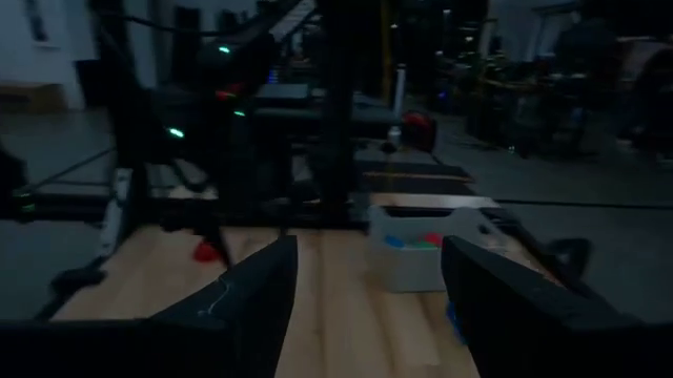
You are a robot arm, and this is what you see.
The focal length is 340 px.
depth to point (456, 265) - 0.10 m.
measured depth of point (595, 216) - 2.76 m.
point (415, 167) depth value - 3.55 m.
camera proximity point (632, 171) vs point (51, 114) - Point (632, 171).
